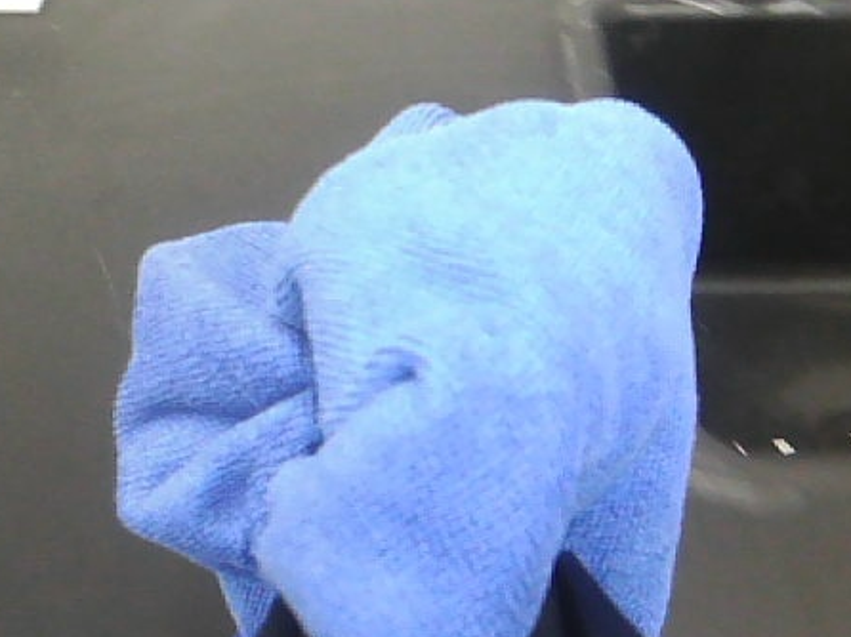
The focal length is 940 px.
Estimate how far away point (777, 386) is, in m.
0.814
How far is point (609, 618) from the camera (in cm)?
9.8
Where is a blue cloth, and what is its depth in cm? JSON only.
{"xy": [405, 391], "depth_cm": 9.6}
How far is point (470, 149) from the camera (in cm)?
11.7
